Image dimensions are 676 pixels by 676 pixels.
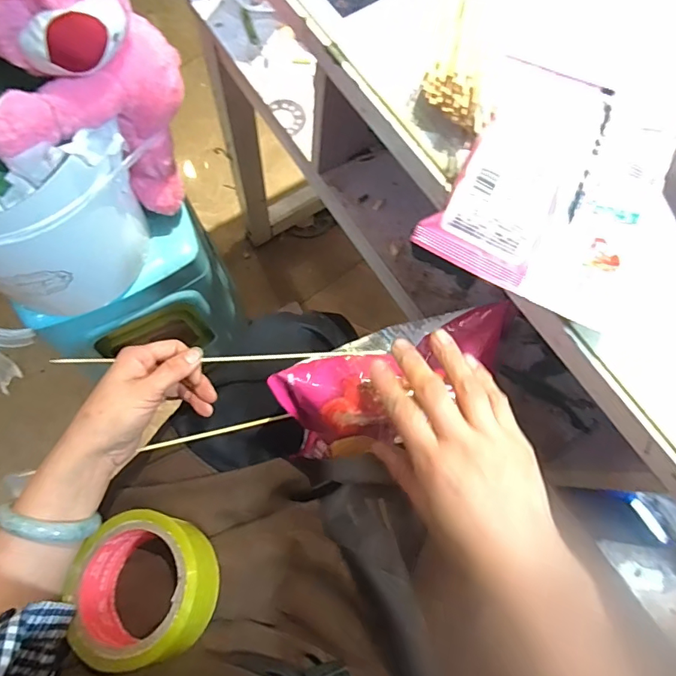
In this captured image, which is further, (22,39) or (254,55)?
(254,55)

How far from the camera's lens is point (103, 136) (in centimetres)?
43.6

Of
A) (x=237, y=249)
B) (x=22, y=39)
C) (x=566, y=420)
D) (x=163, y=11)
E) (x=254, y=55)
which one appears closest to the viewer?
(x=22, y=39)

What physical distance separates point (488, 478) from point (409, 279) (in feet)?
0.82

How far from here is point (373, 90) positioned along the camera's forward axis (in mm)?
342

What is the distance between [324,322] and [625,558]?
33.3 cm

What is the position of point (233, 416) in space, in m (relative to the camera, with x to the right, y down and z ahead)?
(-0.097, 0.071, 0.418)

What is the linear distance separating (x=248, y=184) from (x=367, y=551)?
2.316 feet

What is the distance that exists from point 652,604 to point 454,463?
29.3 centimetres

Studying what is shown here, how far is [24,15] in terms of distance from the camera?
1.103 feet

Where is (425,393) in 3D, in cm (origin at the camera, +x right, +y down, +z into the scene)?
(5.2, 3.4, 29.6)

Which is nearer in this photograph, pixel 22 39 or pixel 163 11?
pixel 22 39

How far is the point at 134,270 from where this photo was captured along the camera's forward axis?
2.052 feet

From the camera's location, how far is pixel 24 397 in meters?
1.00

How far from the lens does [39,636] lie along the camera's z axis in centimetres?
28.5

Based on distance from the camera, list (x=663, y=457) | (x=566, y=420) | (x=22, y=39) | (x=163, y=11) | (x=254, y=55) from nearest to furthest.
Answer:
(x=663, y=457) → (x=22, y=39) → (x=566, y=420) → (x=254, y=55) → (x=163, y=11)

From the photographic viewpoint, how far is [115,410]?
0.33 meters

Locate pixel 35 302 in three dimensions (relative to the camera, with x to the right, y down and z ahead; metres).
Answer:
(-0.373, -0.044, 0.536)

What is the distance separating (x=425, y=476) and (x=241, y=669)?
0.690ft

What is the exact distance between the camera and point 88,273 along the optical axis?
539 mm

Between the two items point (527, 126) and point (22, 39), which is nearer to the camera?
point (527, 126)

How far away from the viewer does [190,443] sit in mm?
401

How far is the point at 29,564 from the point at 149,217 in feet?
1.55
